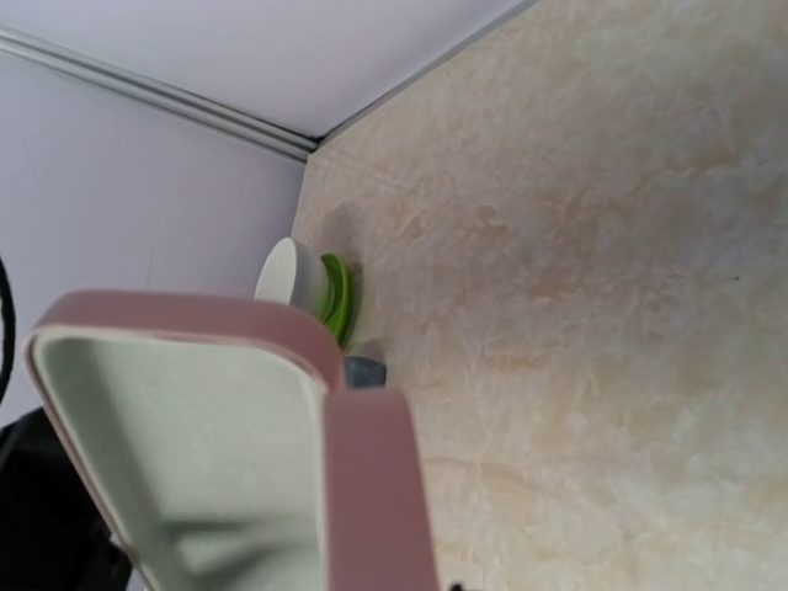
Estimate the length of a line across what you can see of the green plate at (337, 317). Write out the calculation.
Physical span ≈ 9.9 cm
Opposite edges: (335, 255), (339, 342)
Span in pixels = sqrt((339 - 335)^2 + (342 - 255)^2) = 87 px
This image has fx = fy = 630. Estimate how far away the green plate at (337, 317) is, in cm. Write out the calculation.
Distance = focal length * physical span / span in pixels = 630 * 9.9 / 87 = 71.7 cm
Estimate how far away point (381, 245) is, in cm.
65.9
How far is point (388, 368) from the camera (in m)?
0.58
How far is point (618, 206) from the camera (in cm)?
39.3
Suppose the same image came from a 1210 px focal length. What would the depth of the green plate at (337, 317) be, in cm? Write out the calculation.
Distance = focal length * physical span / span in pixels = 1210 * 9.9 / 87 = 137.7 cm
